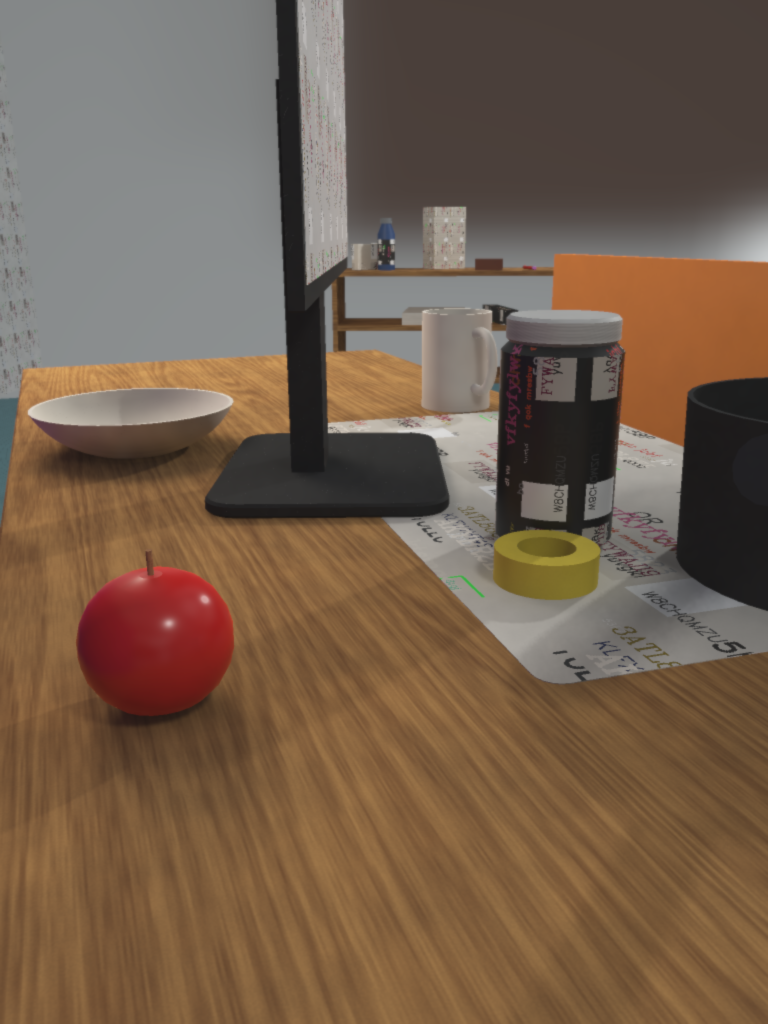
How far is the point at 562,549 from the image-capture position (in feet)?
1.606

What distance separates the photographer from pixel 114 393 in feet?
2.774

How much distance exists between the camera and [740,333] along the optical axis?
3.658 feet

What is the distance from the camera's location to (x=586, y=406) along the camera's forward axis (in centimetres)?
48.4

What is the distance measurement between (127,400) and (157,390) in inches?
1.18

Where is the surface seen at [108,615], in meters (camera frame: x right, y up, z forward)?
(-0.103, -0.039, 0.327)

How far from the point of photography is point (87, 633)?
0.330m

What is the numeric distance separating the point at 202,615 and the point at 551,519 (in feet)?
0.786

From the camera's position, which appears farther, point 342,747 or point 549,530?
point 549,530

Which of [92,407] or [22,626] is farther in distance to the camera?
[92,407]

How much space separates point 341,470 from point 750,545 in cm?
31.8

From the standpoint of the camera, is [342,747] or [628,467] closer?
[342,747]

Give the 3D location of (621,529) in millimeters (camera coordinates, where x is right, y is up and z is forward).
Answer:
(152, -11, 562)

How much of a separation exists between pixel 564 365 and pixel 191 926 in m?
0.339

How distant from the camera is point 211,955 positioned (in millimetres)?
234

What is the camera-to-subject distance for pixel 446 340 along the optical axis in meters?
0.906

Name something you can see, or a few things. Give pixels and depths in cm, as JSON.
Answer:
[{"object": "monitor", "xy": [312, 249], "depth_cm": 44.1}]

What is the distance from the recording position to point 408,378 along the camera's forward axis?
114.5 cm
